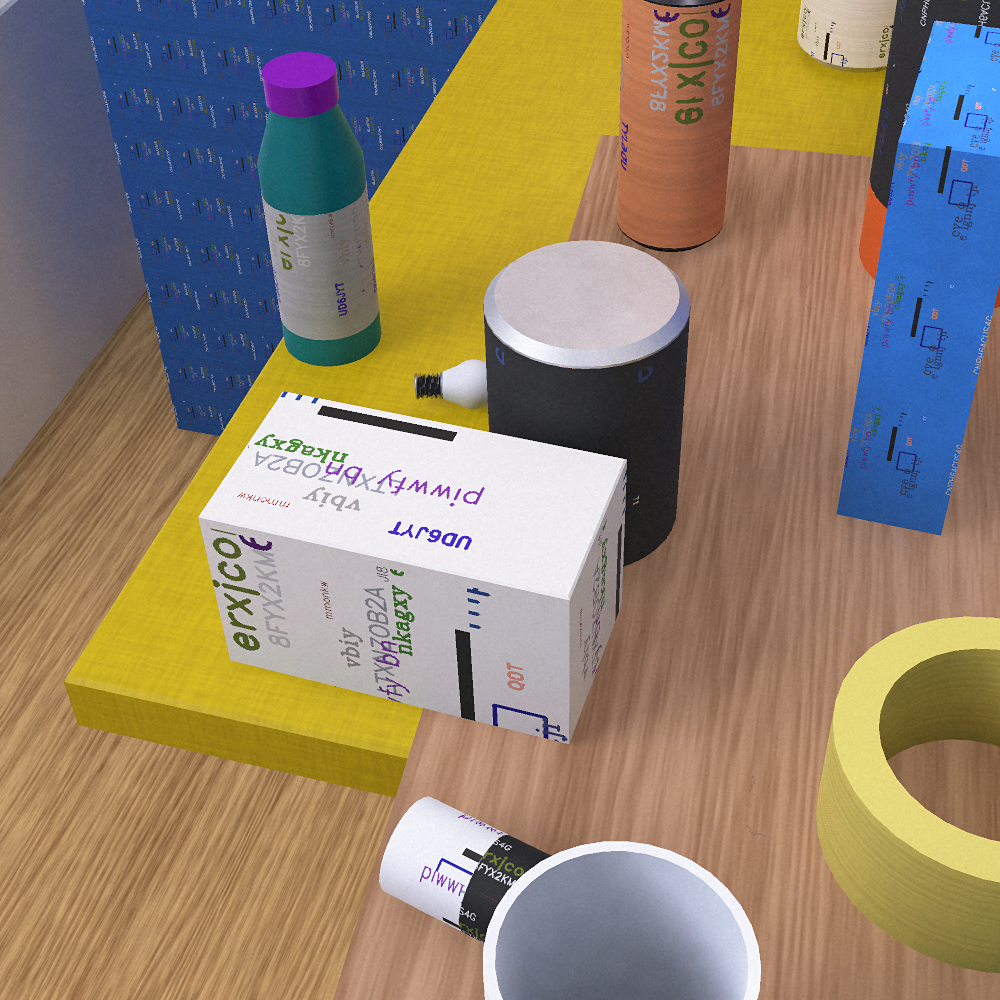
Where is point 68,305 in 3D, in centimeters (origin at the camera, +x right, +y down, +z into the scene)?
(-55.9, -25.2, 202.7)

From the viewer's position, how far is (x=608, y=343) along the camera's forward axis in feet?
1.76

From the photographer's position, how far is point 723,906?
0.40 meters

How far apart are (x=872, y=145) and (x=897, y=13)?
0.16 m

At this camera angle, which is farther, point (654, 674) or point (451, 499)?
point (654, 674)

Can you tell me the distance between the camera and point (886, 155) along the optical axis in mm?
705

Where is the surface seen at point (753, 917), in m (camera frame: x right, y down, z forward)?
(0.081, 0.133, 0.498)

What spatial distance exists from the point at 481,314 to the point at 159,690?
253 mm

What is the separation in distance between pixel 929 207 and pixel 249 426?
11.98 inches

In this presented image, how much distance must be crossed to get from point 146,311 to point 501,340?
1.74 m

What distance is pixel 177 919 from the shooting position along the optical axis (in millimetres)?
1489

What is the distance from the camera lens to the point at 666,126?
2.346 ft

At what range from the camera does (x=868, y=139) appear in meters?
0.84

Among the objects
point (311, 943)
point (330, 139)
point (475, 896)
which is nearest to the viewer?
point (475, 896)

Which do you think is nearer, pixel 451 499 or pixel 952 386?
pixel 451 499

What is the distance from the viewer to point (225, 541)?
53.5 cm

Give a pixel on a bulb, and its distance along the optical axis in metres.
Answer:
(457, 385), 0.671 metres

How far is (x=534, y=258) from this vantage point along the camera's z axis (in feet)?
1.88
